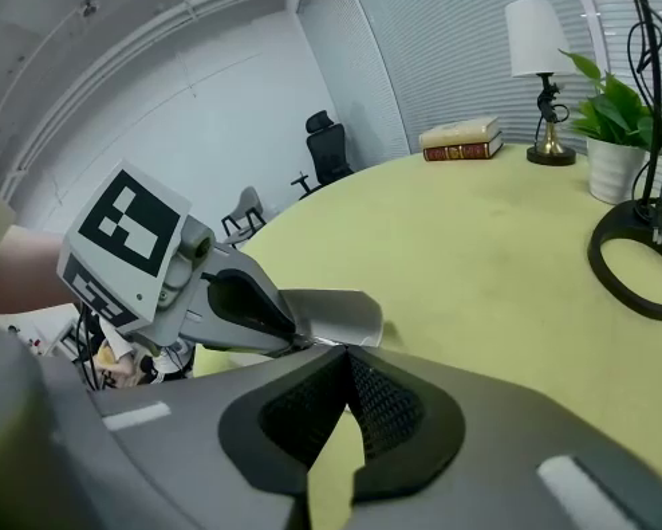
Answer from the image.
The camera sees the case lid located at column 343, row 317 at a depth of 19.1 cm.
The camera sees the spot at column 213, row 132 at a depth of 180.1 cm.
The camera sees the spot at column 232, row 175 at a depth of 207.5 cm.
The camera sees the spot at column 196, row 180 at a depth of 201.5 cm.
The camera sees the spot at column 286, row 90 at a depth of 169.7 cm.
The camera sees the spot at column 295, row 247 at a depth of 42.6 cm.
